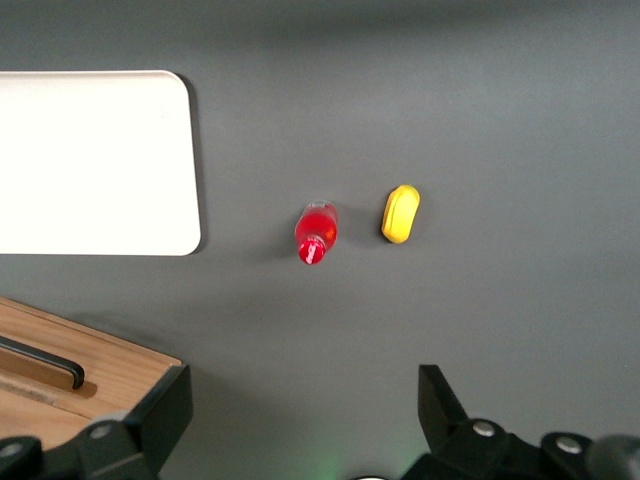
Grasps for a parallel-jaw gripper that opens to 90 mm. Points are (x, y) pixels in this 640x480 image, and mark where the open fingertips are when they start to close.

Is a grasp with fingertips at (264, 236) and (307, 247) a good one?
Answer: No

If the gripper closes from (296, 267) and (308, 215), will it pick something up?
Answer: Yes

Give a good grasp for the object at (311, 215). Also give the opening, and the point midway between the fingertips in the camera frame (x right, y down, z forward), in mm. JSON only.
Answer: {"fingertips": [[292, 234], [335, 244]], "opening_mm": 49, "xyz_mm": [-12, -1, 431]}

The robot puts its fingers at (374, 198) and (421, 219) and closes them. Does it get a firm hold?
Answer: Yes

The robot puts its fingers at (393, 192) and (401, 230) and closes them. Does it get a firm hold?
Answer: No

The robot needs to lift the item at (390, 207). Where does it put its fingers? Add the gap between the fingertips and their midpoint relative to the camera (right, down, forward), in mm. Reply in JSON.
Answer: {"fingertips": [[378, 206], [416, 216]], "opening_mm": 58, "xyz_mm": [105, -41, 559]}

